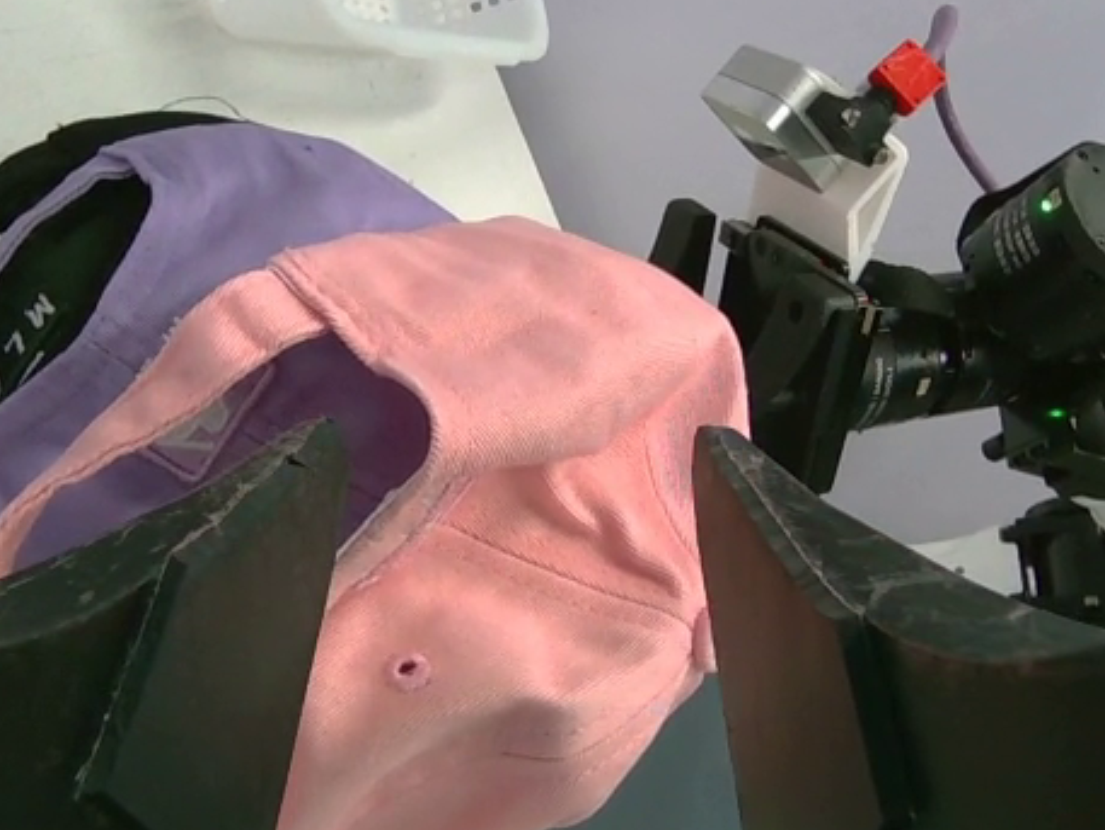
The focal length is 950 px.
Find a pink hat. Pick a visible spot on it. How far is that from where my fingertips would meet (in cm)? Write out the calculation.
Where the fingertips would meet: pixel (515, 445), depth ≈ 14.9 cm
Pink hat: pixel (516, 637), depth ≈ 19.2 cm
Forward = object depth - fingertip depth = 19.2 - 14.9 = 4.3 cm
Right of the fingertips ≈ -0.2 cm
Down from the fingertips ≈ 4.4 cm
Distance = sqrt(forward^2 + right^2 + down^2) = sqrt(4.3^2 + (-0.2)^2 + 4.4^2) = 6.2 cm
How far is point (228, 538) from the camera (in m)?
0.097
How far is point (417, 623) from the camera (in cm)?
18.8
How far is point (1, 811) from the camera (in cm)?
6.2
